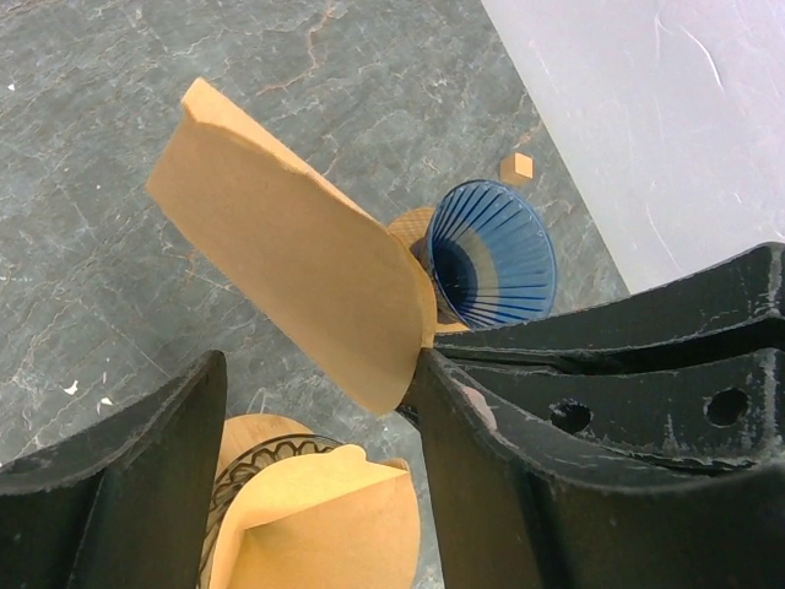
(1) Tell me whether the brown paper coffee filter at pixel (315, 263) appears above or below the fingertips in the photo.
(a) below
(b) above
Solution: b
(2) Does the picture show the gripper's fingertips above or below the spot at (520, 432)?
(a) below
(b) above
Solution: b
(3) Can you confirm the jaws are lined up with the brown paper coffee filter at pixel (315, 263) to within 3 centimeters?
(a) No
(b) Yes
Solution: b
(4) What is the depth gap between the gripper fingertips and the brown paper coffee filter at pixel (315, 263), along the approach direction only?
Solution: 19 millimeters.
